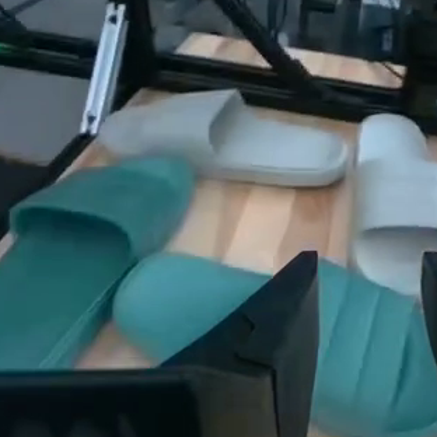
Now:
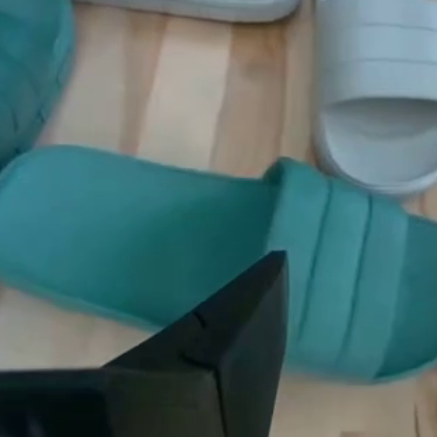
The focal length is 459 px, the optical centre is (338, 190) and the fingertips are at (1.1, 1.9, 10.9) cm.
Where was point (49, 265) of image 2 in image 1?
[157, 325]
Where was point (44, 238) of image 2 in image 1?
[156, 307]
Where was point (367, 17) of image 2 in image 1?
[387, 174]
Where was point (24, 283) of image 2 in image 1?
[139, 337]
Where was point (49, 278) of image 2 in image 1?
[157, 332]
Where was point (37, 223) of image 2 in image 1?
[153, 297]
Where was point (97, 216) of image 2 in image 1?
[191, 296]
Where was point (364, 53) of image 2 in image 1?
[383, 197]
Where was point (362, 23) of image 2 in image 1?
[382, 178]
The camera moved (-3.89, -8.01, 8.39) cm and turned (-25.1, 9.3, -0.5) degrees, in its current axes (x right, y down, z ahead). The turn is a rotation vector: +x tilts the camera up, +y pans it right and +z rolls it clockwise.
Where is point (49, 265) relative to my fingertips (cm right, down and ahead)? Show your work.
Match in image 1: (157, 325)
Lens distortion: small
Without the rotation = (157, 325) rotated by (25.1, -9.3, 0.5) degrees = (70, 120)
Disparity in y = 120 - 265 = -145 px
Pixels from centre = 120 - 190 = -70 px
Depth = (focal length * move down - pixels from centre * move ahead) / disparity = (459 * (-8.01) - (-70) * 8.39) / (-145) = (-3676.59 - (-587.3)) / (-145) = -3089.29 / (-145) = 21.3 cm
Right of the camera = (x - centre x) * depth / focal length = (49 - 338) * 21.3 / 459 = -13.4 cm
Down from the camera = (y - centre y) * depth / focal length = (265 - 190) * 21.3 / 459 = 3.5 cm
From the fingertips = (right, down, depth) - fingertips = (-13.4, 3.5, 21.3) - (1.1, 1.9, 10.9) = (-14.5, 1.6, 10.4) cm
Would closing now pinch that exact spot? no
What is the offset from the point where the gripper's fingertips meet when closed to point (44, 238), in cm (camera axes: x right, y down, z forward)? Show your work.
Match in image 1: (156, 307)
Lens distortion: small
Without the rotation = (156, 307) rotated by (25.1, -9.3, 0.5) degrees = (65, 101)
Disparity in y = 101 - 238 = -137 px
Pixels from centre = 101 - 190 = -89 px
Depth = (focal length * move down - pixels from centre * move ahead) / disparity = (459 * (-8.01) - (-89) * 8.39) / (-137) = (-3676.59 - (-746.71)) / (-137) = -2929.88 / (-137) = 21.4 cm
Right of the camera: about -13.9 cm
Down from the camera: about 2.3 cm
From the fingertips = (right, down, depth) - fingertips = (-13.9, 2.3, 21.4) - (1.1, 1.9, 10.9) = (-15.0, 0.4, 10.5) cm
Would closing now pinch that exact spot? no
